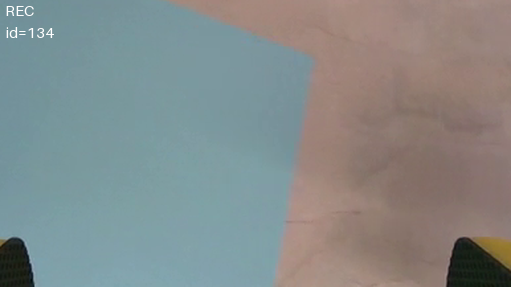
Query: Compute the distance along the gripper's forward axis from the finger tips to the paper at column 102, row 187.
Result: 5.0 inches
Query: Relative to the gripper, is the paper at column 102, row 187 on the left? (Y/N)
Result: Y
